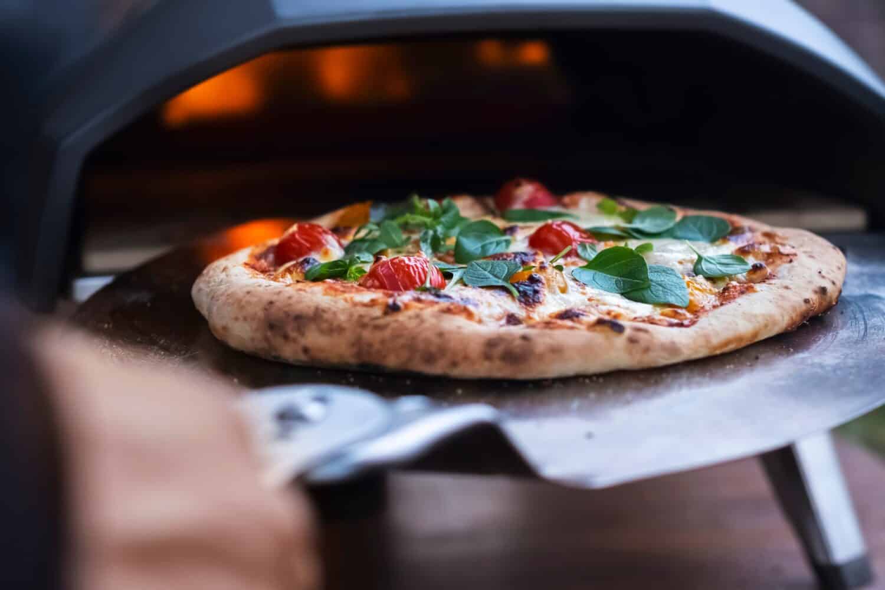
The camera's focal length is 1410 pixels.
Distance of the roasted cherry tomato at (402, 274) from the lens?
a) 0.581 m
b) 0.194 m
c) 0.112 m
d) 0.336 m
Answer: a
Determine the distance from the puffy pizza crust at (497, 347) to the roasted cherry tomato at (402, 274).
a) 0.015 m
b) 0.070 m
c) 0.033 m
d) 0.007 m
Answer: b
How far back from the lens is the pizza at (515, 286)?
a) 2.150 m
b) 1.117 m
c) 0.580 m
Answer: c
Need depth of the puffy pizza crust from the camera.
a) 0.528 m
b) 0.242 m
Answer: a
How far apart are the spot at pixel (229, 29) and the pizza at (515, 286) in real space, point to point?
a) 0.017 m
b) 0.036 m
c) 0.170 m
d) 0.079 m
Answer: c
Estimate the camera's range to the spot at pixel (702, 445).
a) 1.009 m
b) 0.474 m
Answer: b
Is the spot at pixel (229, 29) in excess of 0.5 m from the lens?
a) Yes
b) No
Answer: a
